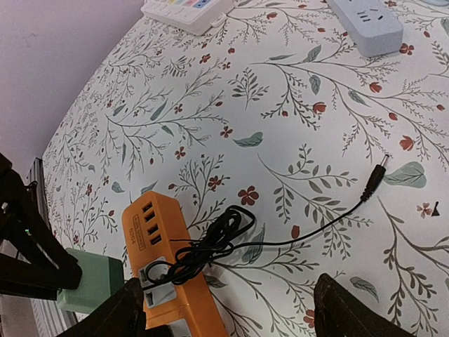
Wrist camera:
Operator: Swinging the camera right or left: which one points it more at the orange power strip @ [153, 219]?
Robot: left
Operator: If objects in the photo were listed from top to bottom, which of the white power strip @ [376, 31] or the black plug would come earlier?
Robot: the white power strip
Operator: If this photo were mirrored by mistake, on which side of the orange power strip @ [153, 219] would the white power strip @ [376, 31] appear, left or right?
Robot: left
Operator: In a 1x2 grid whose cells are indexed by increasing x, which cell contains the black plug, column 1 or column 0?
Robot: column 1
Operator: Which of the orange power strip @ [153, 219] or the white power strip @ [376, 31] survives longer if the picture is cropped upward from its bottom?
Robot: the white power strip
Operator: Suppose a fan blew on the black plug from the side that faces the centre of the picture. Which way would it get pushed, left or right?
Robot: right
